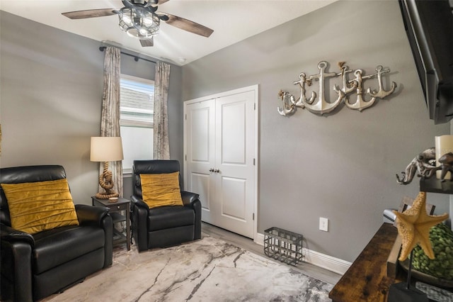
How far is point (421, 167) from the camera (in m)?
0.95
